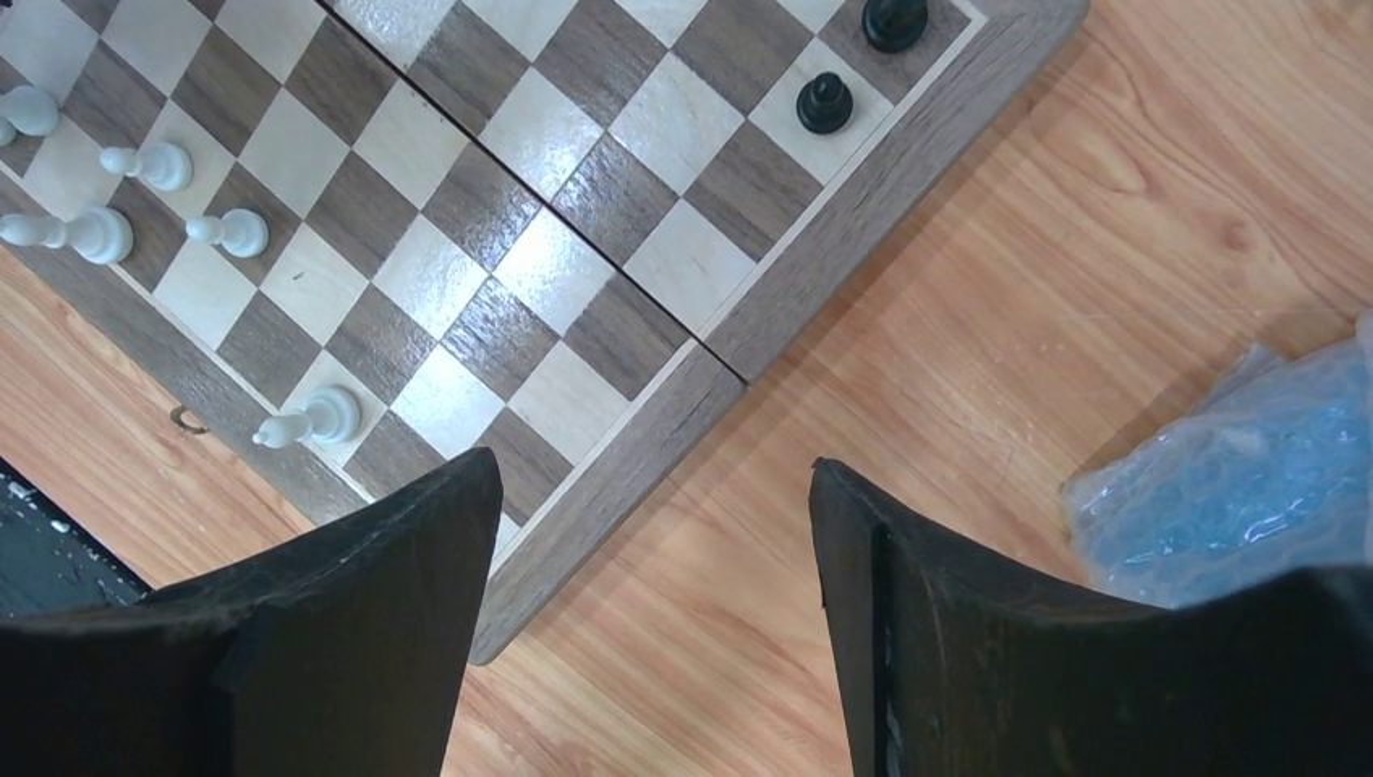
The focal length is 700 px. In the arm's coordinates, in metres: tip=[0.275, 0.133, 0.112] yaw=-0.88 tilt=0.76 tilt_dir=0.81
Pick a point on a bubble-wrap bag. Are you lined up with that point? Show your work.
Bubble-wrap bag: pixel (1232, 502)
Going straight down, the gripper lands at: (690, 412)
Gap right in the picture ≈ 0.149 m
Gap up in the picture ≈ -0.019 m
Picture right, in the arm's axes = (cos(yaw), sin(yaw)) = (cos(-0.88), sin(-0.88)) = (0.637, -0.771)
Picture up, in the arm's axes = (-sin(yaw), cos(yaw)) = (0.771, 0.637)
Move = gap right * picture right + gap up * picture up = 0.149 * (0.637, -0.771) + (-0.019) * (0.771, 0.637) = (0.080, -0.127) m
Goal = tip + move = (0.275, 0.133) + (0.080, -0.127) = (0.355, 0.006) m
Length of the move = sqrt(0.080^2 + (-0.127)^2) = 0.150 m
Lined up (within 0.02 m)? 0.150 >= 0.02, so no
